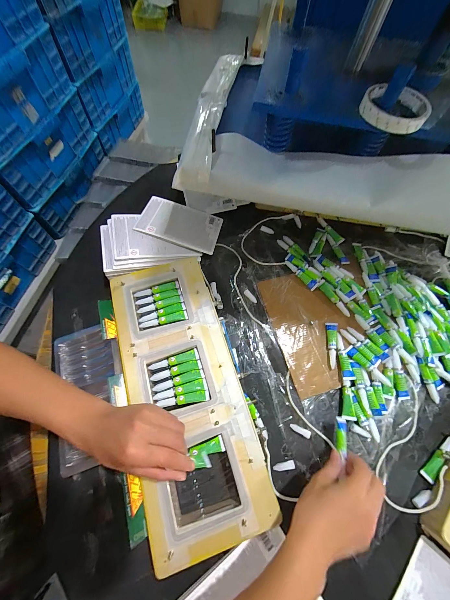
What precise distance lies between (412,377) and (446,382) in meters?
0.062

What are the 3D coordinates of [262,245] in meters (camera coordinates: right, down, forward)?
(0.083, -0.122, 0.507)

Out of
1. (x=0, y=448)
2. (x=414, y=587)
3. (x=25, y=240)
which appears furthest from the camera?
(x=25, y=240)

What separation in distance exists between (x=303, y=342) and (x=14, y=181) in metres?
0.764

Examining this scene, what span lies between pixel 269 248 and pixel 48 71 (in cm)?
70.6

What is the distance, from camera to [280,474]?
1.147 feet

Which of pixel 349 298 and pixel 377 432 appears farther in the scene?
pixel 349 298

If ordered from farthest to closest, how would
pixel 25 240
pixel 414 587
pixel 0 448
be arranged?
1. pixel 25 240
2. pixel 0 448
3. pixel 414 587

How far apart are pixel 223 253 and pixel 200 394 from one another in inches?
11.37

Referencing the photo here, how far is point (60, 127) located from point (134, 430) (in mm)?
833

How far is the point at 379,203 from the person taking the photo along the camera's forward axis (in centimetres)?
35.5

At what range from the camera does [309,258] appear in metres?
0.485

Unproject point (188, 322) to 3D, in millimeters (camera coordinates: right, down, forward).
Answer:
(-63, 40, 396)

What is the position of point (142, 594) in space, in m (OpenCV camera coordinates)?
(-0.107, 0.381, 0.296)

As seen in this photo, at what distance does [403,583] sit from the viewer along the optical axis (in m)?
0.303

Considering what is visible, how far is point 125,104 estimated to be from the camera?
0.895 metres

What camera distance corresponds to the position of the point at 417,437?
1.216 ft

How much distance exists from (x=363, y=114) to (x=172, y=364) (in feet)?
1.493

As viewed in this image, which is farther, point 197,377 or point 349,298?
point 349,298

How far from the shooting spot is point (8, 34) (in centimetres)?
47.4

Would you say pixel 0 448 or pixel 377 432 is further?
pixel 0 448

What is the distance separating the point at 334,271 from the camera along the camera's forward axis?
0.464 metres

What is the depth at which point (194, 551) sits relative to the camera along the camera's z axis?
282 millimetres
